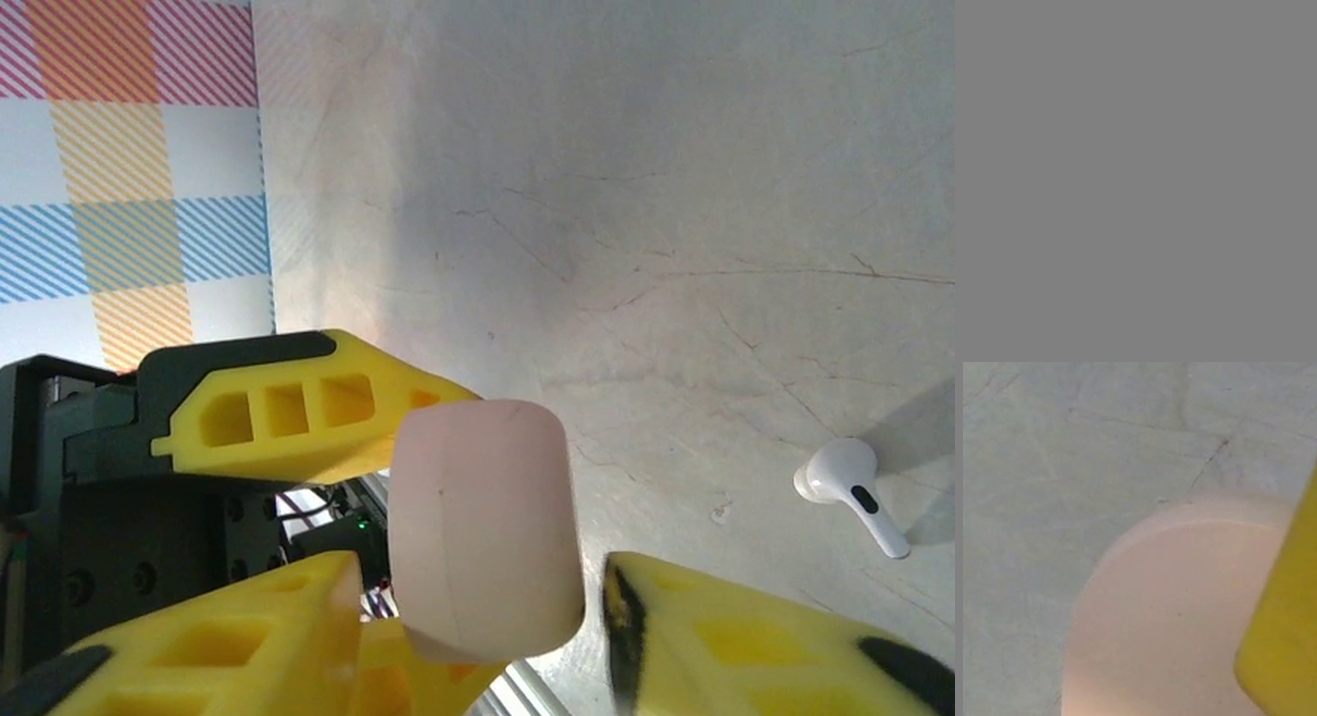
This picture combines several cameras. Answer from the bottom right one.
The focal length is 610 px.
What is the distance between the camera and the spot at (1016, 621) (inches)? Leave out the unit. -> 7.9
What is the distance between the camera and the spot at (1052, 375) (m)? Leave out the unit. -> 0.234
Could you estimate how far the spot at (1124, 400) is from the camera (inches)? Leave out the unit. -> 9.2
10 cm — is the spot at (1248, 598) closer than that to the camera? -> yes
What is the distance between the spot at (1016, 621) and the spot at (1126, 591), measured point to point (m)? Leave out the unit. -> 0.136
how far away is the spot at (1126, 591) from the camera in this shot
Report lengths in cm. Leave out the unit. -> 7.1
